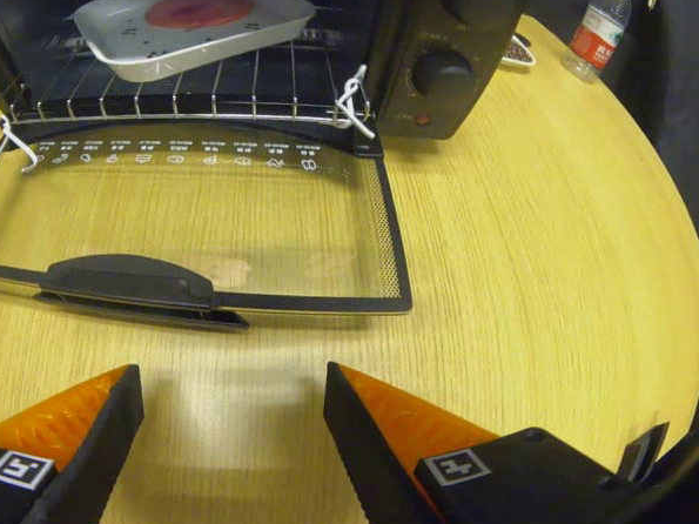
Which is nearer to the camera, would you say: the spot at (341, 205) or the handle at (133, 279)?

The handle at (133, 279)

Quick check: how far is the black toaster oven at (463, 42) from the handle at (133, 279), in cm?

21.8 centimetres

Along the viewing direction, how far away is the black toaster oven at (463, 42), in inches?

6.7 inches

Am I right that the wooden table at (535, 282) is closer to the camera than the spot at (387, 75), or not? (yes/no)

No

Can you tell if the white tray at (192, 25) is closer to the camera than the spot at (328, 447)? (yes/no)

No

